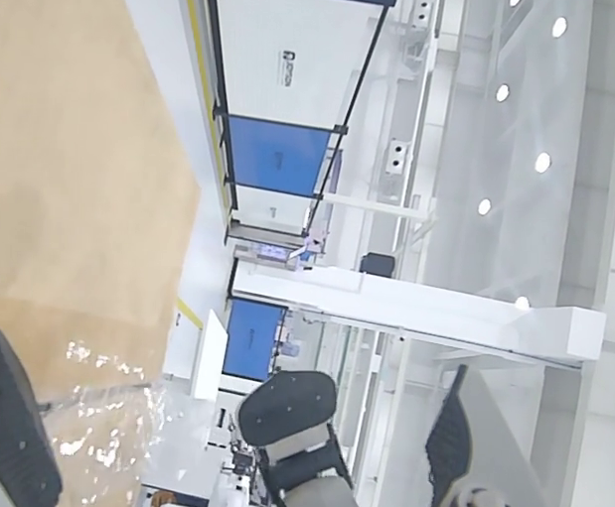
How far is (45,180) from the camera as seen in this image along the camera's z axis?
11.8 cm

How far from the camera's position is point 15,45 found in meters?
0.096

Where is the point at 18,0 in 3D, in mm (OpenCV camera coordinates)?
(-57, -51, 95)

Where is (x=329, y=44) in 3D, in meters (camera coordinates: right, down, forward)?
(0.117, -1.294, 3.311)

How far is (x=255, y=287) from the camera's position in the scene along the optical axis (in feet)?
23.468

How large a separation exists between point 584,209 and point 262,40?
5.311 meters

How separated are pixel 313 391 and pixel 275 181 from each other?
17.065ft

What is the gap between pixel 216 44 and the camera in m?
3.479

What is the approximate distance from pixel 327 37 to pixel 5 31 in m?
3.426

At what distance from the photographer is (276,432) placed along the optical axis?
10.33 inches

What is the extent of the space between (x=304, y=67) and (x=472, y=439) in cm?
370.2

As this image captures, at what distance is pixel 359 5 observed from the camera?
117.99 inches

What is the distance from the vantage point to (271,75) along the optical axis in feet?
12.111

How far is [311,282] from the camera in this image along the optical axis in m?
7.066

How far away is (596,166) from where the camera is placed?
23.023ft

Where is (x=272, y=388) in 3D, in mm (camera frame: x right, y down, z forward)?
(-18, 76, 265)
